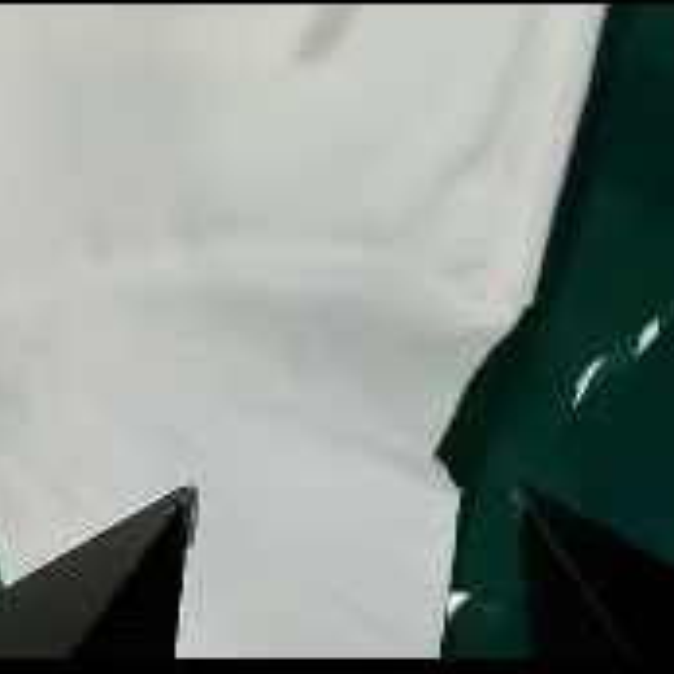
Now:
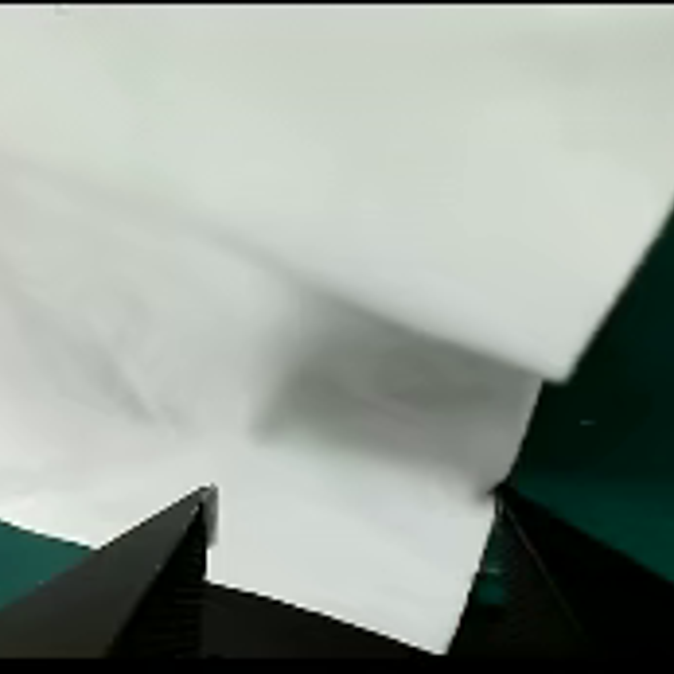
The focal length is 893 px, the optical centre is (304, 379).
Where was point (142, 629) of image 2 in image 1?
on the gripper
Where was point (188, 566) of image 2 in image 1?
on the gripper
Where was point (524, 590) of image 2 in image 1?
on the gripper
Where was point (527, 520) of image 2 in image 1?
on the gripper
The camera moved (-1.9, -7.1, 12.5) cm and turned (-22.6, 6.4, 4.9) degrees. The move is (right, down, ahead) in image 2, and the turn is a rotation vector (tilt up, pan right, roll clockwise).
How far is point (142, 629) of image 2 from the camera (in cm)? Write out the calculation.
Same point in image 1: it moves with the camera, so can't triangulate
Depth ≈ 12.7 cm
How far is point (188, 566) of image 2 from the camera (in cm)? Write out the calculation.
Same point in image 1: it moves with the camera, so can't triangulate
Depth ≈ 14.8 cm
